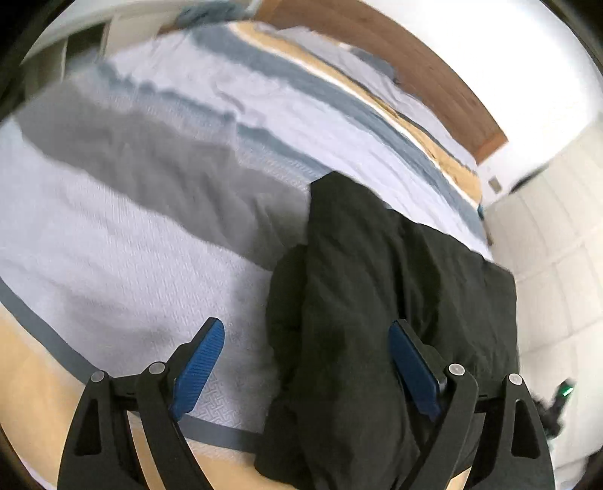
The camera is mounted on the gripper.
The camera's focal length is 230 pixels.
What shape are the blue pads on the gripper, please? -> The blue pads are roughly rectangular with rounded corners.
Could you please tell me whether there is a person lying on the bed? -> No, nobody is lying on the bed.
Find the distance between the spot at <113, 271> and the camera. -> 176 mm
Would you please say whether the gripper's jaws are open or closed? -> Open
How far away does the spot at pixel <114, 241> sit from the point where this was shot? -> 186 mm
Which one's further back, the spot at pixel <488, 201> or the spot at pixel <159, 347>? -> The spot at pixel <488, 201>
